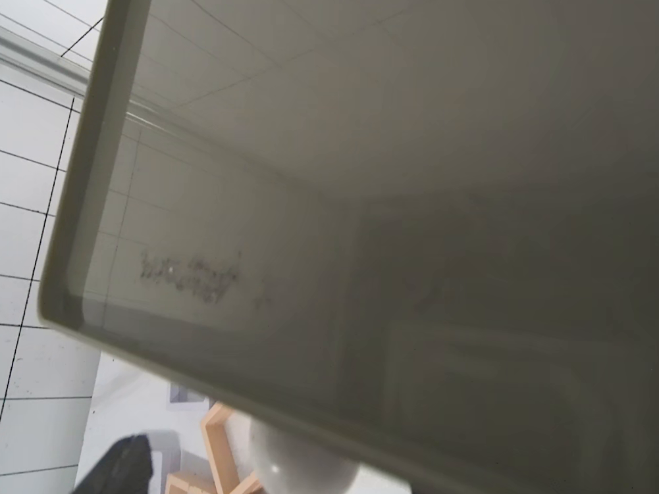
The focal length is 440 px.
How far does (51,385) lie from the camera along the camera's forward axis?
1.794 ft

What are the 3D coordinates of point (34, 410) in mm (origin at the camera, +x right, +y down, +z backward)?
(-371, 190, -532)

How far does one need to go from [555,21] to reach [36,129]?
0.630 metres

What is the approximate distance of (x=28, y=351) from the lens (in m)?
0.527

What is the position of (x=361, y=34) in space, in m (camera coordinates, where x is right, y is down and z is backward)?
(0.006, -0.039, -0.084)

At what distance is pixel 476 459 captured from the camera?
71mm

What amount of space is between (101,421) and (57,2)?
0.459m

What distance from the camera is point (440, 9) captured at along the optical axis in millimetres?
75

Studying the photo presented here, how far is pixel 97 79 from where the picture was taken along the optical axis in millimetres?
135

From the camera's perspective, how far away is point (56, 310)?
0.439 ft

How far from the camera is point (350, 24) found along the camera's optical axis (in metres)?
0.086

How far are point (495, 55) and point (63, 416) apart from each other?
2.155 feet

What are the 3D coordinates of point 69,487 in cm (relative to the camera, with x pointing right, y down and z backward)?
(-33.9, 29.0, -56.3)

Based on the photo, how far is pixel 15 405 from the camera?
0.516 m

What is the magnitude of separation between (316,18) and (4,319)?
0.586 metres

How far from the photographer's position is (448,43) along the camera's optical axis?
74 millimetres
